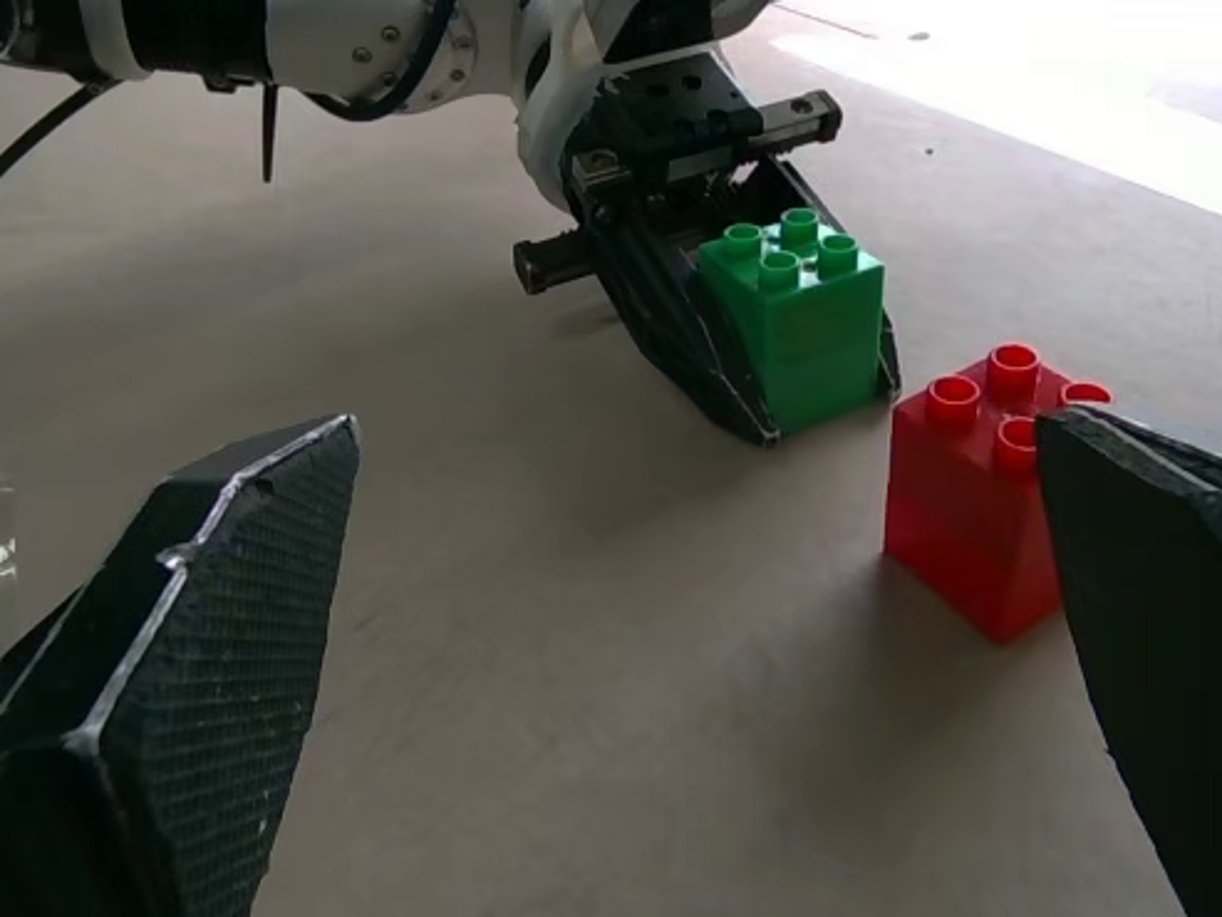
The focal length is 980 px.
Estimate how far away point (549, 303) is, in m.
0.29
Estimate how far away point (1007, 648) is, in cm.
17.4
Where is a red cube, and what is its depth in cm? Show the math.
Position in the image: (982, 511)
Endpoints: (952, 606), (1017, 346)
Size in the image = √((1017 - 952)² + (606 - 346)²) = 268 px
Physical size ≈ 5.0 cm
Depth = focal length × physical size / size in the image = 980 × 5.0 / 268 = 18.3 cm
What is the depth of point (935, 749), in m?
0.16
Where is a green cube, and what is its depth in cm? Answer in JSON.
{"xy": [799, 325], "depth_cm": 21.5}
